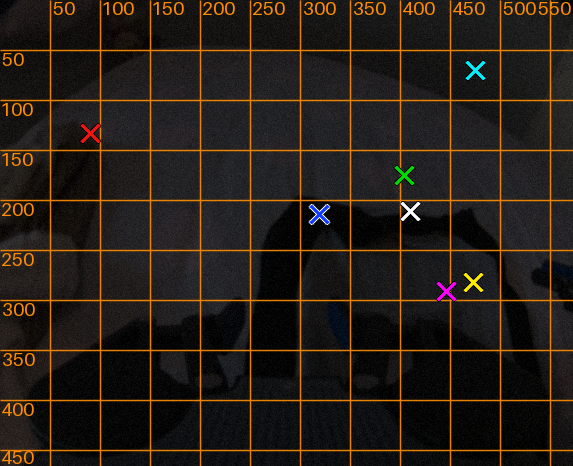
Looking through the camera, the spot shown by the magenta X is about 9.7 in away.
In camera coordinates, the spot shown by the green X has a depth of 14.4 in.
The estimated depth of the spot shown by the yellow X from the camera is 10.3 in.
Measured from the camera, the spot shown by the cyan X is 45.8 in away.
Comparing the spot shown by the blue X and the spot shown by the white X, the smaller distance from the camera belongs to the spot shown by the blue X.
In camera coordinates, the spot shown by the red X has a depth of 12.6 in.
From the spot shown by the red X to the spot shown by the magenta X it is 21.5 in.
